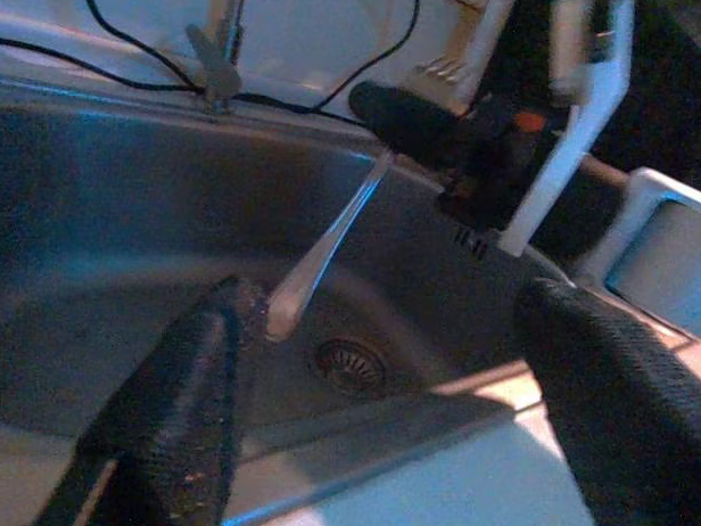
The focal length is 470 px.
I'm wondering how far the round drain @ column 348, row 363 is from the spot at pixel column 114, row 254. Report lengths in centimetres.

around 26.6 cm

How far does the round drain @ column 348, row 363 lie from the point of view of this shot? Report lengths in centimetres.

around 50.7 cm

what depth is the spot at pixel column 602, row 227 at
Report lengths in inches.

around 6.3 in

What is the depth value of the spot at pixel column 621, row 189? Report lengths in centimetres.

around 15.3 cm

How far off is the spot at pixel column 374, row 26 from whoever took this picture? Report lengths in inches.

around 22.5 in

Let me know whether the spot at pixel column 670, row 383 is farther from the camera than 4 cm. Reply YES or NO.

YES

